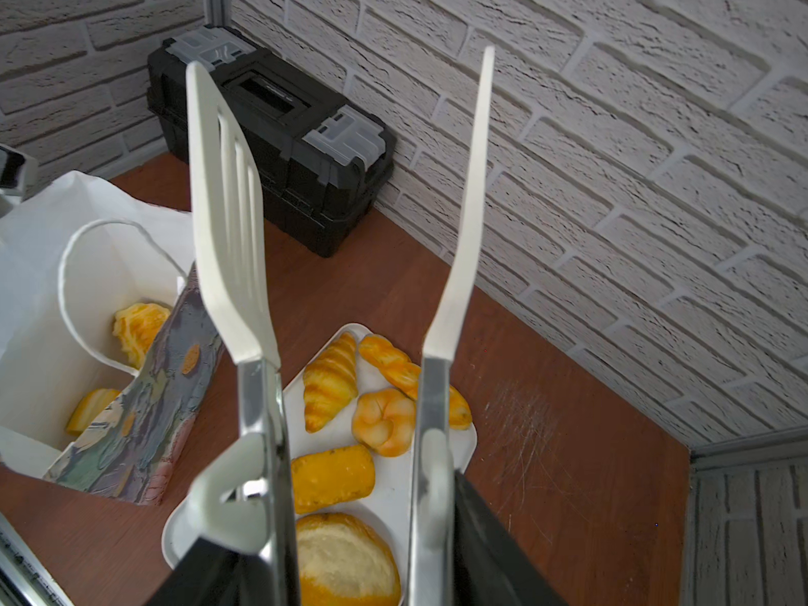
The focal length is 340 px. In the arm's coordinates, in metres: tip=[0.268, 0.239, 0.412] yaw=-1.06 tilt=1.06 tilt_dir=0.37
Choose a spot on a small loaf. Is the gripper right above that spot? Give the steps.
Small loaf: at (333, 477)
Where the gripper would land: (276, 529)
Error right in the picture ≈ 0.058 m
Error up in the picture ≈ 0.051 m
Picture right, in the arm's axes = (cos(yaw), sin(yaw)) = (cos(-1.06), sin(-1.06)) = (0.489, -0.872)
Picture up, in the arm's axes = (-sin(yaw), cos(yaw)) = (0.872, 0.489)
Move = error right × picture right + error up × picture up = 0.058 × (0.489, -0.872) + 0.051 × (0.872, 0.489) = (0.073, -0.026) m
Goal = tip + move = (0.268, 0.239) + (0.073, -0.026) = (0.341, 0.213) m
Length of the move = √(0.073² + (-0.026)²) = 0.077 m
Lined up (within 0.02 m)? 0.077 ≥ 0.02, so no
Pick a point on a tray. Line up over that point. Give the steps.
Tray: at (384, 508)
Where the gripper would land: (276, 529)
Error right in the picture ≈ 0.138 m
Error up in the picture ≈ 0.023 m
Picture right, in the arm's axes = (cos(yaw), sin(yaw)) = (cos(-1.06), sin(-1.06)) = (0.489, -0.872)
Picture up, in the arm's axes = (-sin(yaw), cos(yaw)) = (0.872, 0.489)
Move = error right × picture right + error up × picture up = 0.138 × (0.489, -0.872) + 0.023 × (0.872, 0.489) = (0.088, -0.109) m
Goal = tip + move = (0.268, 0.239) + (0.088, -0.109) = (0.356, 0.130) m
Length of the move = √(0.088² + (-0.109)²) = 0.140 m
Lined up to begin with (within 0.02 m)? 0.140 ≥ 0.02, so no
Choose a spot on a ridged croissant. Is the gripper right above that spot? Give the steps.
Ridged croissant: at (329, 373)
Where the gripper would land: (276, 529)
Error right in the picture ≈ 0.047 m
Error up in the picture ≈ 0.174 m
Picture right, in the arm's axes = (cos(yaw), sin(yaw)) = (cos(-1.06), sin(-1.06)) = (0.489, -0.872)
Picture up, in the arm's axes = (-sin(yaw), cos(yaw)) = (0.872, 0.489)
Move = error right × picture right + error up × picture up = 0.047 × (0.489, -0.872) + 0.174 × (0.872, 0.489) = (0.175, 0.044) m
Goal = tip + move = (0.268, 0.239) + (0.175, 0.044) = (0.443, 0.283) m
Length of the move = √(0.175² + 0.044²) = 0.180 m
Lined up (within 0.02 m)? 0.180 ≥ 0.02, so no
